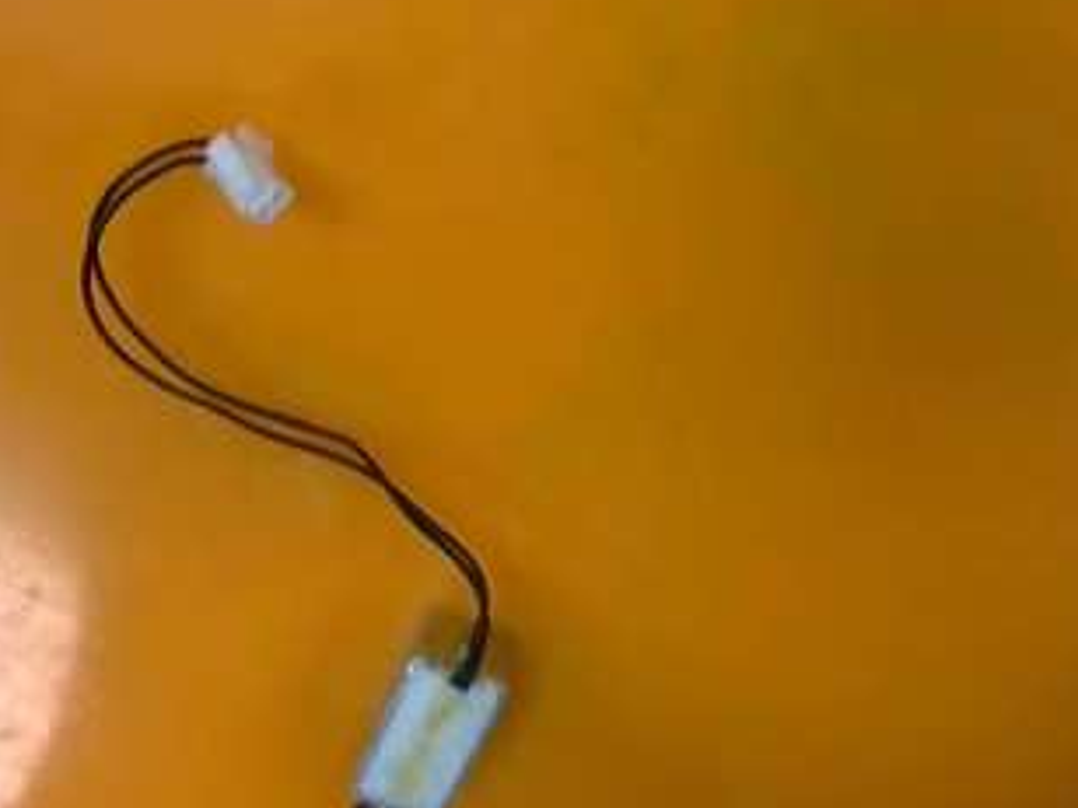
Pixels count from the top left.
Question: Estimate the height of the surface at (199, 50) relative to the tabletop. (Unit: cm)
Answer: Approximately 0.0 cm

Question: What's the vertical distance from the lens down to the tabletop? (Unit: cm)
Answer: Approximately 13.9 cm

